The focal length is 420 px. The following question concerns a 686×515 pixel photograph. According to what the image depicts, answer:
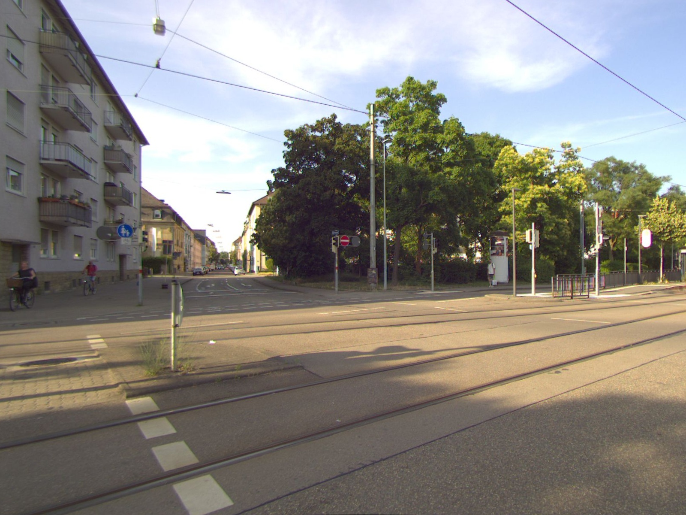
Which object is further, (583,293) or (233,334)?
(583,293)

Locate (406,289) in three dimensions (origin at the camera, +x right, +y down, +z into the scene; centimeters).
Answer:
(356, 173, 2347)

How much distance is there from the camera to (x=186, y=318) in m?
12.0

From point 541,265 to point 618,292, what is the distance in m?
16.5

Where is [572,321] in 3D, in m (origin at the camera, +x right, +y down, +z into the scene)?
(5.66, 1.52, 10.14)

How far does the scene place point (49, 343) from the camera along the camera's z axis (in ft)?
27.2

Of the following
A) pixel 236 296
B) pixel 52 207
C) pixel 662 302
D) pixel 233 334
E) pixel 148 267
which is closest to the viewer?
pixel 233 334

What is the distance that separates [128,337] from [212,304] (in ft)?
25.7

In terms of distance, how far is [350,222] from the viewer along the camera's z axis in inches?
1221

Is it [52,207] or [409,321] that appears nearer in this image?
[409,321]

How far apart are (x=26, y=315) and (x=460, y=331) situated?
13600 millimetres

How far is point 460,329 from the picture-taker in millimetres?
8930

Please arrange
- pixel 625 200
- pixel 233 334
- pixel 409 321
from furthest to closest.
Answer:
pixel 625 200, pixel 409 321, pixel 233 334

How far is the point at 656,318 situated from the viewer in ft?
34.5

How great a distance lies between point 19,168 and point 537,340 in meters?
24.8

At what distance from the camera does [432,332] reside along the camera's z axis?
28.3 feet

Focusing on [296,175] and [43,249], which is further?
[296,175]

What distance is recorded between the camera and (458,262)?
102 ft

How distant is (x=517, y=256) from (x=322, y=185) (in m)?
17.9

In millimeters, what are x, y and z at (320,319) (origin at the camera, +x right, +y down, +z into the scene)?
(-564, 1545, 11075)

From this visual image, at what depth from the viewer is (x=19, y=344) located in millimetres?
8182

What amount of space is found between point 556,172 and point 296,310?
3307cm

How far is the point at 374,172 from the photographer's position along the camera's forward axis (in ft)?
106
